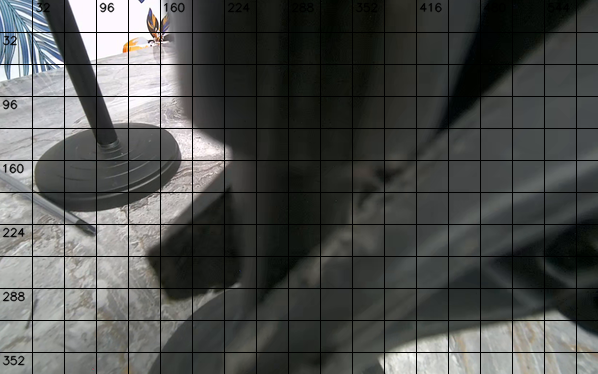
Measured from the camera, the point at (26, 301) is 0.118 m away.
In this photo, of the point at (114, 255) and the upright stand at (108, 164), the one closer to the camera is the point at (114, 255).
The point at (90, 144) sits 0.195 m from the camera.
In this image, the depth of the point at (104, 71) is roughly 0.385 m.
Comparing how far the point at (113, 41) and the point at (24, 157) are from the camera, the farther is the point at (113, 41).
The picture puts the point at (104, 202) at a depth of 0.168 m.
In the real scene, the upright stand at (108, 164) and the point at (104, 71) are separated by 0.319 m, point to point.
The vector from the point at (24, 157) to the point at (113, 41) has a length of 0.430 m.
